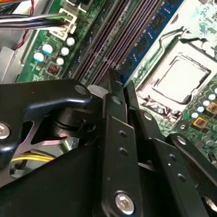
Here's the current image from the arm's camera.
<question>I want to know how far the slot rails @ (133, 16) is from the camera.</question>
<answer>6.9 in</answer>
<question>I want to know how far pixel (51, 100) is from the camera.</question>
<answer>3.9 in</answer>
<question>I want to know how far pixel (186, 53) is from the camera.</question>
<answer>7.5 in</answer>
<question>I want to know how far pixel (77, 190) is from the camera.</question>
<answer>2.8 in</answer>
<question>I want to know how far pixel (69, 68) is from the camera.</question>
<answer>7.5 in</answer>
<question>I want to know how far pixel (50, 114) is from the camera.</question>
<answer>4.3 in</answer>
